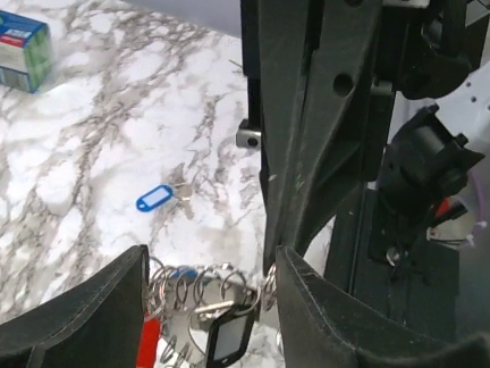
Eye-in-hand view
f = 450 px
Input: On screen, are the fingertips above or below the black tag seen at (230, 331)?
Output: Above
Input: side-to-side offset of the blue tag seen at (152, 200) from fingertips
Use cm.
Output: Left 8.7 centimetres
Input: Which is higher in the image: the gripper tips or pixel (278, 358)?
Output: The gripper tips
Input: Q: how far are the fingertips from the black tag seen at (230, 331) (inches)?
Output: 1.6 inches
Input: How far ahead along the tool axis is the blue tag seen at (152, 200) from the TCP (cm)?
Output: 26.4 centimetres
